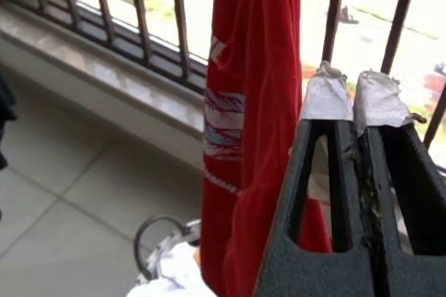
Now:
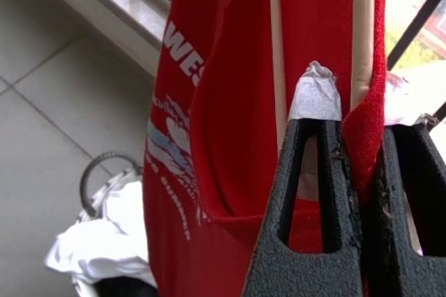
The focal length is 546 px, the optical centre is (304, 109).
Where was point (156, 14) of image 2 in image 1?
[176, 102]
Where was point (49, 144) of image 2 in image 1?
[101, 240]
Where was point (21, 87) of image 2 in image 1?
[69, 196]
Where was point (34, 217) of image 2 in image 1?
out of view
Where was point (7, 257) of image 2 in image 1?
out of view
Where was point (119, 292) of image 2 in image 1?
out of view
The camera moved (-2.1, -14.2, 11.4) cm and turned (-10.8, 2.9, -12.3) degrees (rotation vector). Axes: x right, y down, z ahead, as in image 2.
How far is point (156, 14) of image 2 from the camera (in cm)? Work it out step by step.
Same point in image 1: (176, 102)
Lens distortion: small
Corrected for the turn = (176, 102) rotated by (10.8, -2.9, 12.3) degrees = (159, -34)
Shift in y = -34 − 14 = -48 px
Pixels from centre = -34 − 109 = -143 px
Depth = (focal length × move down − pixels from centre × move ahead) / shift = (546 × (-14.2) − (-143) × 11.4) / (-48) = (-7753.2 − (-1630.2)) / (-48) = -6123 / (-48) = 127.6 cm
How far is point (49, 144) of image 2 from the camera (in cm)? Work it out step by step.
Same point in image 1: (101, 240)
Lens distortion: small
Corrected for the turn = (101, 240) rotated by (10.8, -2.9, 12.3) degrees = (61, 88)
Shift in y = 88 − 144 = -56 px
Pixels from centre = 88 − 109 = -21 px
Depth = (focal length × move down − pixels from centre × move ahead) / shift = (546 × (-14.2) − (-21) × 11.4) / (-56) = (-7753.2 − (-239.4)) / (-56) = -7513.8 / (-56) = 134.2 cm
